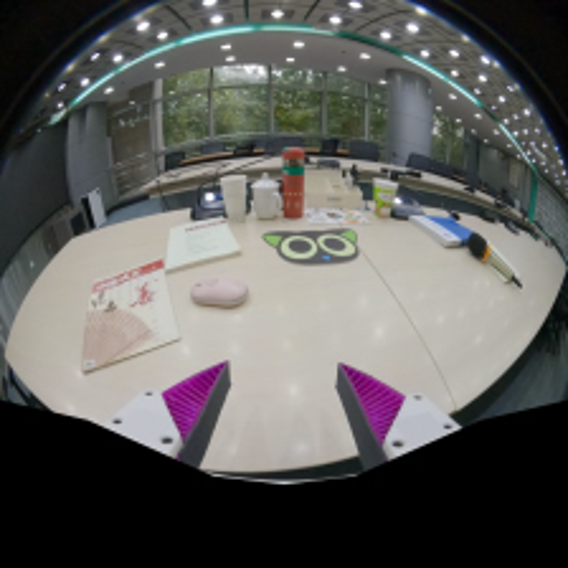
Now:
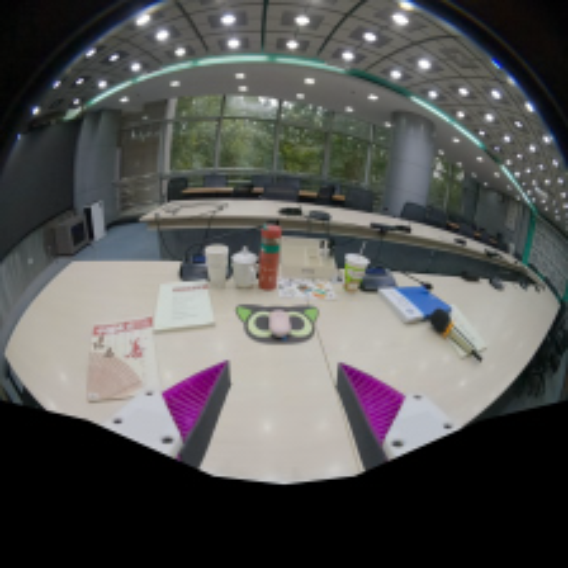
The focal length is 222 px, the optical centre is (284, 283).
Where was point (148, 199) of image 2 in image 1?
[145, 177]
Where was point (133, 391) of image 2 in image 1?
[140, 346]
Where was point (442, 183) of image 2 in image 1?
[442, 140]
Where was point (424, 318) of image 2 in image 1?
[461, 243]
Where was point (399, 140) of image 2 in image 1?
[396, 96]
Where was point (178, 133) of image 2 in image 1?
[168, 113]
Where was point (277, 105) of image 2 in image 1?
[266, 73]
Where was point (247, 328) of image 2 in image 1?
[280, 252]
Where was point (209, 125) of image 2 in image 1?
[199, 100]
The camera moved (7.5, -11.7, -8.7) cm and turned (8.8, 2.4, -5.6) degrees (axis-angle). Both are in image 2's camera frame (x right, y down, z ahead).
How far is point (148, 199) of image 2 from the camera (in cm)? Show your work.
Same point in image 1: (145, 177)
Lens distortion: too large to triangulate
Estimated depth ≈ 433.2 cm
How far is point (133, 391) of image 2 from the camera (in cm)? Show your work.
Same point in image 1: (140, 346)
Lens distortion: too large to triangulate
Estimated depth ≈ 34.7 cm
